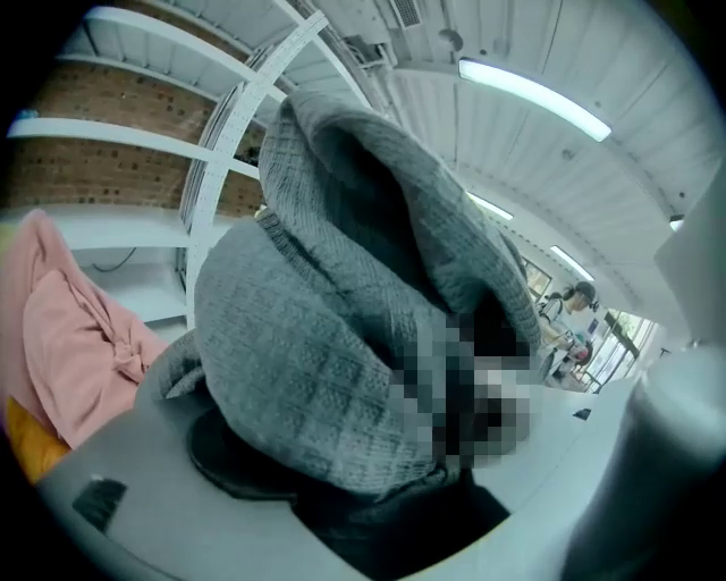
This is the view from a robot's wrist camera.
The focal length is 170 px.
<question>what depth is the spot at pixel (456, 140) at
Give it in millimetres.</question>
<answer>1834mm</answer>
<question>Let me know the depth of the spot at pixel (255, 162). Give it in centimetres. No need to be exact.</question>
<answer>79cm</answer>
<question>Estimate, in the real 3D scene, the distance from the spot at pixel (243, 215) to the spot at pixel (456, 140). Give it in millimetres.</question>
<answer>2898mm</answer>
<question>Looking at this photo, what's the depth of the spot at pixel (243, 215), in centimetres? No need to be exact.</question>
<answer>124cm</answer>
